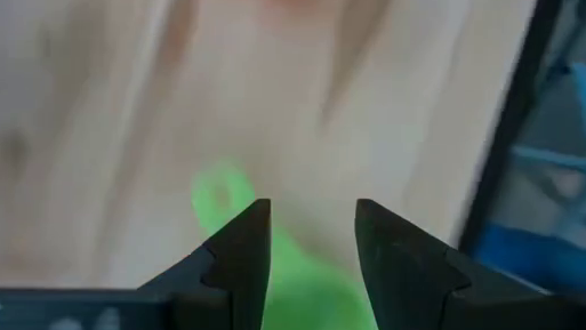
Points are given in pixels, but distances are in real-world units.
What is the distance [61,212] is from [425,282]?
19.9 cm

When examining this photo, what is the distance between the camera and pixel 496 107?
0.862 ft

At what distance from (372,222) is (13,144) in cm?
19.2

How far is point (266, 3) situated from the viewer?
0.211 metres

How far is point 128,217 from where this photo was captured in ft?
0.681

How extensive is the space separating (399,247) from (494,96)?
22.9 cm

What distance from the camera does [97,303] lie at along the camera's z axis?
3.5 cm

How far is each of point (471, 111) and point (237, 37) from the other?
16.7cm

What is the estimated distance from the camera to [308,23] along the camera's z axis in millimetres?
219

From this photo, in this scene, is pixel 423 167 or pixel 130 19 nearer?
pixel 130 19

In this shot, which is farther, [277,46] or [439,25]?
[439,25]

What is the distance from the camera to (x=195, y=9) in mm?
201

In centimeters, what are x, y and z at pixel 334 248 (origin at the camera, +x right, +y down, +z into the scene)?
(2.7, 5.5, 24.5)

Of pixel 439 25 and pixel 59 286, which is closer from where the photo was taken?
pixel 59 286

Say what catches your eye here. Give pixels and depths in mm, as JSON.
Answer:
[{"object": "green cup", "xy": [299, 294], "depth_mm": 242}]

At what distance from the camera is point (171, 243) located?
0.216m

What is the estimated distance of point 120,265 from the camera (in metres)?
0.210

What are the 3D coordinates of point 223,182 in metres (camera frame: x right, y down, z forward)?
(-0.041, 0.010, 0.219)
